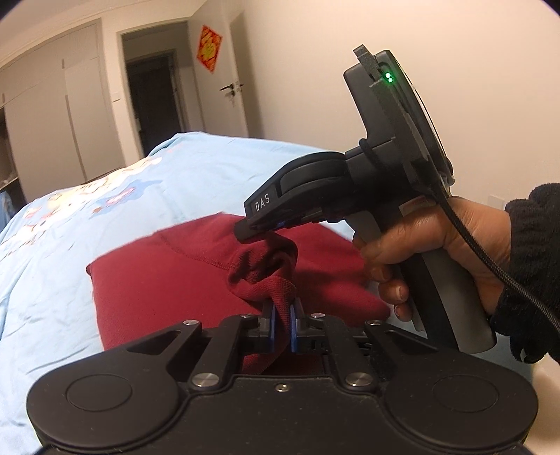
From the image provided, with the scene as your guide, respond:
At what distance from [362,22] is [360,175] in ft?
5.434

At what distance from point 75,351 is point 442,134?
1.583 metres

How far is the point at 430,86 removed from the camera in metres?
1.048

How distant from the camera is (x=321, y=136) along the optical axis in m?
1.942

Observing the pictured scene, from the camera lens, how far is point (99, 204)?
28.34 inches

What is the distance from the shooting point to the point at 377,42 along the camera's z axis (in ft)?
3.742

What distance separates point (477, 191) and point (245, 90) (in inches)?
93.19

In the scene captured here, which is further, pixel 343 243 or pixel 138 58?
pixel 138 58

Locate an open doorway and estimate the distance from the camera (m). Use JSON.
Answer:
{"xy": [154, 98], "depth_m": 3.364}

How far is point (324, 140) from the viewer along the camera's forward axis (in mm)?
1935

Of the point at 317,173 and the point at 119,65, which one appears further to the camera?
the point at 119,65

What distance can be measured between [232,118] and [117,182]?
151.9 cm

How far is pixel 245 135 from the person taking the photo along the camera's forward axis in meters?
2.179

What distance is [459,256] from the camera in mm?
132

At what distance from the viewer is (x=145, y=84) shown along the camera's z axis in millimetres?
3170

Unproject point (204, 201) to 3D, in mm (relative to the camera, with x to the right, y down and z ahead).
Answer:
(-172, -80, 531)

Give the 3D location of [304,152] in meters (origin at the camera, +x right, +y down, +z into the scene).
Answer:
(0.051, -0.235, 0.685)

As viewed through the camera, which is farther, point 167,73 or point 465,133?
point 167,73

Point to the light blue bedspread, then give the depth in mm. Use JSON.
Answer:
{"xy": [105, 210], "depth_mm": 638}

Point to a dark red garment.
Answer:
[168, 280]
